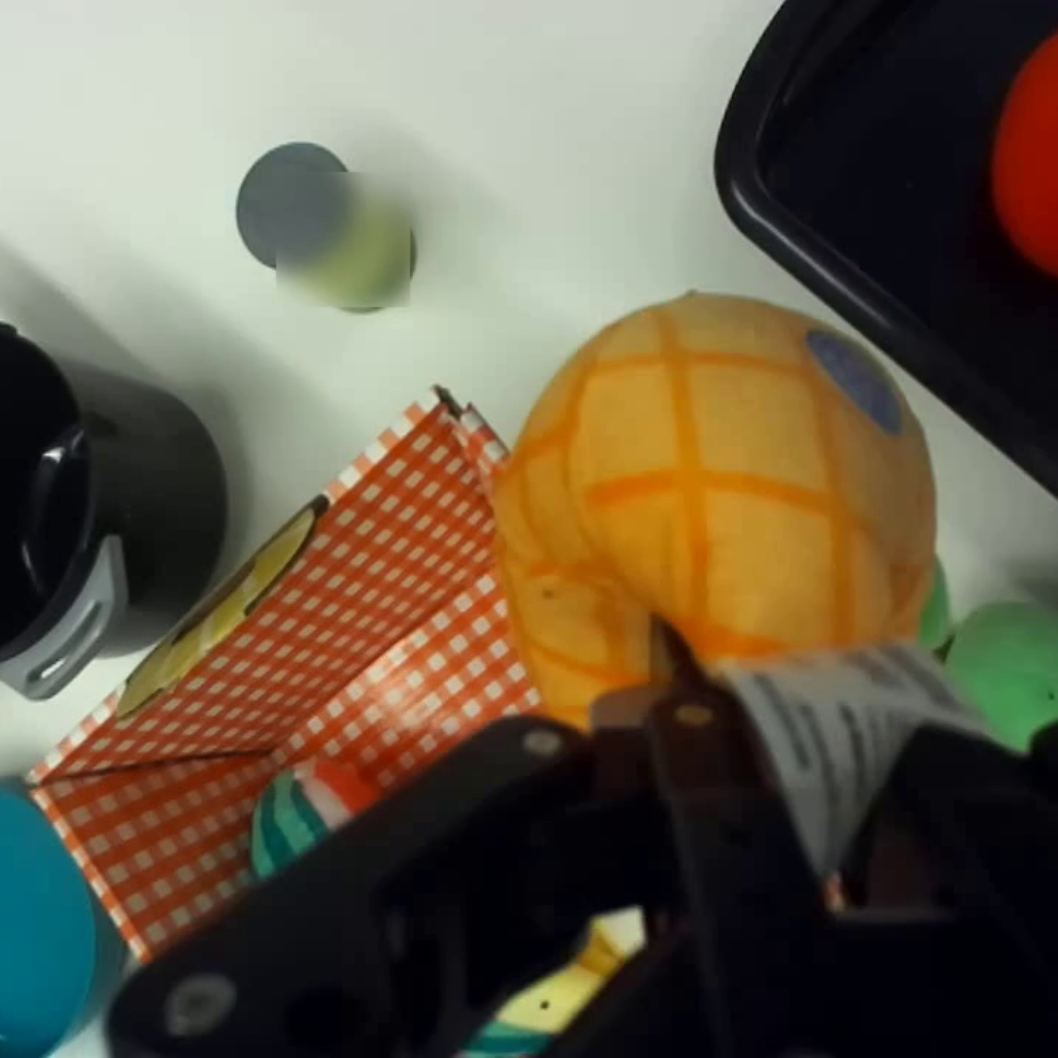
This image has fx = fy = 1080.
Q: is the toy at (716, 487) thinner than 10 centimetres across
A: Yes.
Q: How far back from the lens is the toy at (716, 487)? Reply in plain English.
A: Close to 13.6 centimetres.
